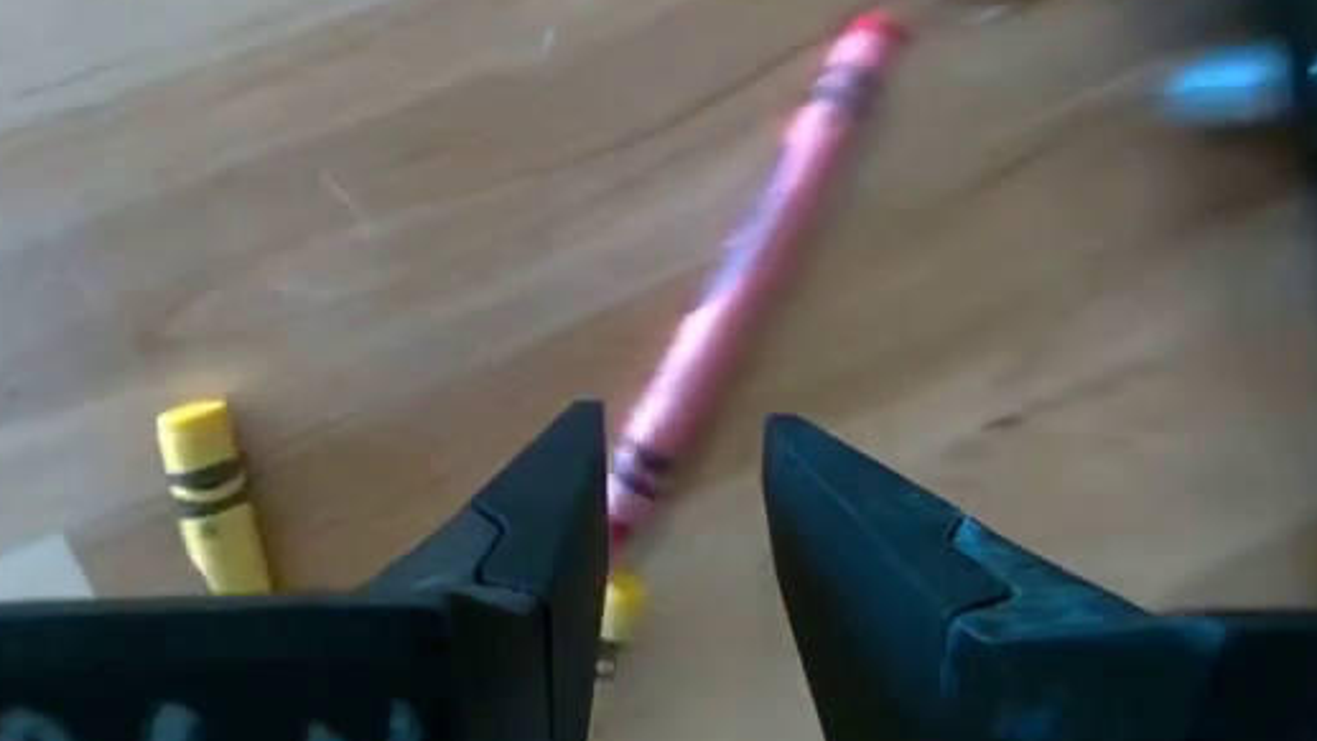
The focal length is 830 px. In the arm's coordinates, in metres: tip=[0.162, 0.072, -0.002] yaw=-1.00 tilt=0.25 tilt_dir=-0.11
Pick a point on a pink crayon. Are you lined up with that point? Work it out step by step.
Pink crayon: at (668, 416)
Spot straight below the gripper: (680, 405)
Offset right in the picture: about -0.002 m
Offset up in the picture: about -0.003 m
Picture right, in the arm's axes = (cos(yaw), sin(yaw)) = (cos(-1.00), sin(-1.00)) = (0.540, -0.841)
Picture up, in the arm's axes = (-sin(yaw), cos(yaw)) = (0.841, 0.540)
Move = offset right * picture right + offset up * picture up = -0.002 * (0.540, -0.841) + (-0.003) * (0.841, 0.540) = (-0.004, 0.000) m
New position = tip + move = (0.162, 0.072) + (-0.004, 0.000) = (0.158, 0.072) m
Distance to move = sqrt((-0.004)^2 + 0.000^2) = 0.004 m
Lined up (within 0.02 m)? 0.004 < 0.02, so yes
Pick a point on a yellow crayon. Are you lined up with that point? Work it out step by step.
Yellow crayon: at (192, 426)
Spot straight below the gripper: (680, 405)
Offset right in the picture: about -0.068 m
Offset up in the picture: about 0.001 m
Picture right, in the arm's axes = (cos(yaw), sin(yaw)) = (cos(-1.00), sin(-1.00)) = (0.540, -0.841)
Picture up, in the arm's axes = (-sin(yaw), cos(yaw)) = (0.841, 0.540)
Move = offset right * picture right + offset up * picture up = -0.068 * (0.540, -0.841) + 0.001 * (0.841, 0.540) = (-0.036, 0.058) m
New position = tip + move = (0.162, 0.072) + (-0.036, 0.058) = (0.126, 0.130) m
Distance to move = sqrt((-0.036)^2 + 0.058^2) = 0.068 m
Lined up (within 0.02 m)? 0.068 >= 0.02, so no
